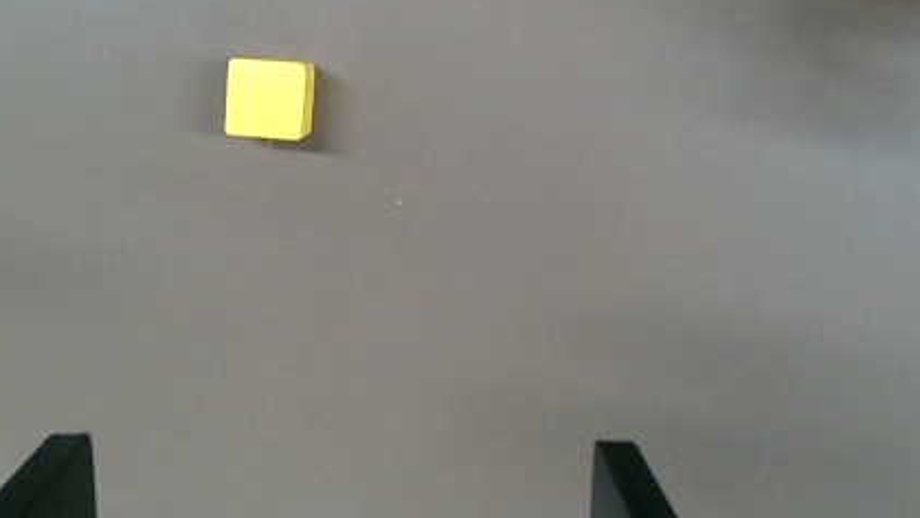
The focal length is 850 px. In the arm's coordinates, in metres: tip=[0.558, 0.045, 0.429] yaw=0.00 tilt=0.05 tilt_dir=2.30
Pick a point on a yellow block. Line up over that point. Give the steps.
Yellow block: at (266, 93)
Going straight down, the gripper lands at: (408, 190)
Offset right in the picture ~ -0.089 m
Offset up in the picture ~ 0.070 m
Picture right, in the arm's axes = (cos(yaw), sin(yaw)) = (cos(0.00), sin(0.00)) = (1.000, 0.000)
Picture up, in the arm's axes = (-sin(yaw), cos(yaw)) = (0.000, 1.000)
Move = offset right * picture right + offset up * picture up = -0.089 * (1.000, 0.000) + 0.070 * (0.000, 1.000) = (-0.089, 0.070) m
New position = tip + move = (0.558, 0.045) + (-0.089, 0.070) = (0.469, 0.115) m
Distance to move = sqrt((-0.089)**2 + 0.070**2) = 0.113 m
Lined up before moving (within 0.02 m)? 0.113 >= 0.02, so no
